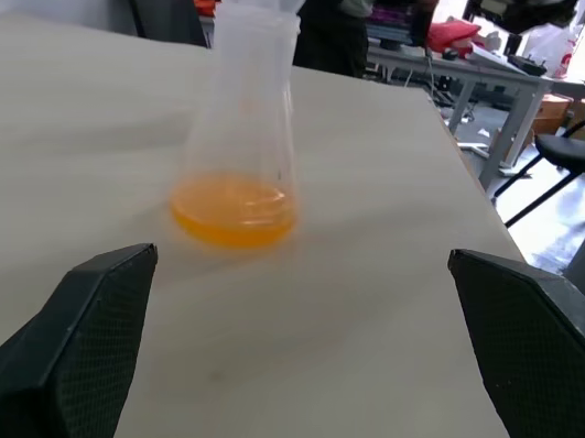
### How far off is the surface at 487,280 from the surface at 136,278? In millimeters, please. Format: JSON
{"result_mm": 71}

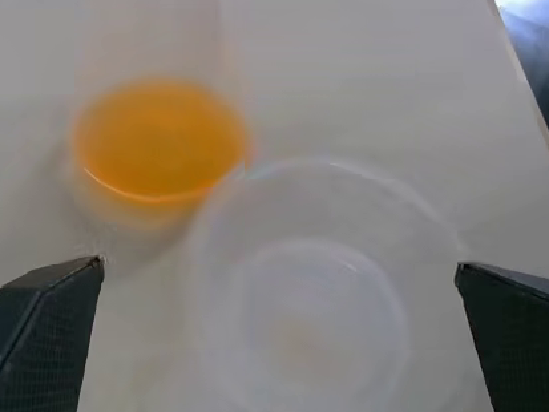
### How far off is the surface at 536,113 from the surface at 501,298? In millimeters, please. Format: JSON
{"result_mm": 346}

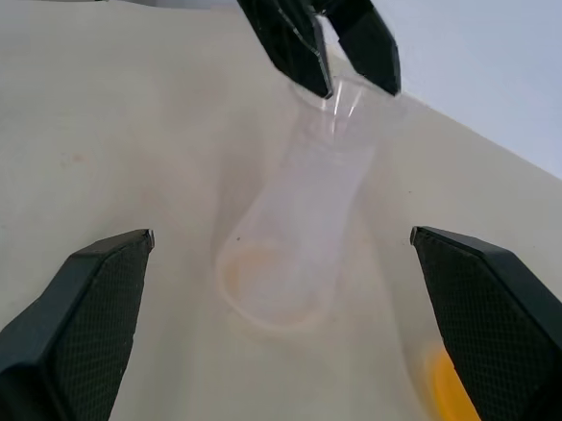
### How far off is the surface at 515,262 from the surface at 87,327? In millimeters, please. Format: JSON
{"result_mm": 79}

